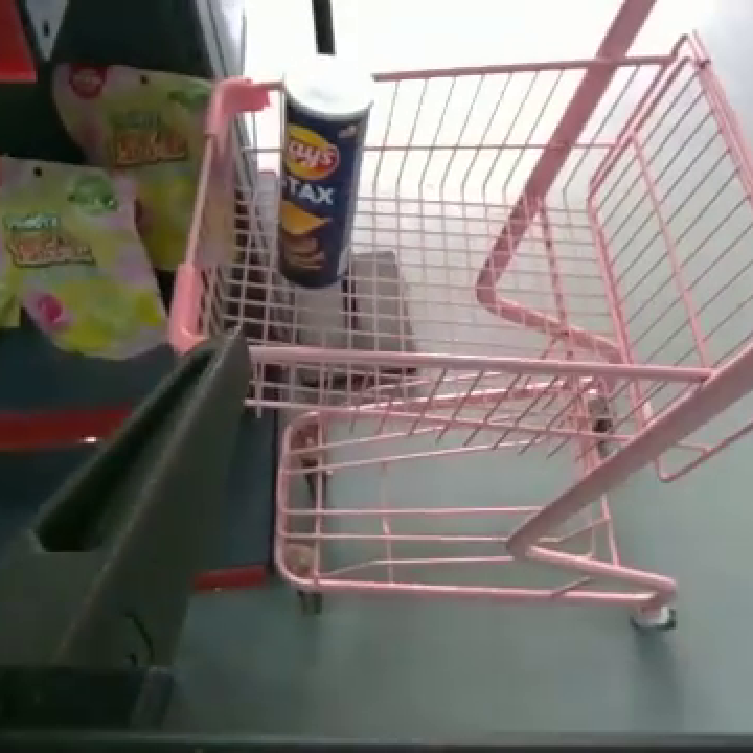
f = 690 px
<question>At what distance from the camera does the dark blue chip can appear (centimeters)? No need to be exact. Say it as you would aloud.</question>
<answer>fifty-four centimetres</answer>
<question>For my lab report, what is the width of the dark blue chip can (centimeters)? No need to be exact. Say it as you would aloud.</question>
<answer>six centimetres</answer>
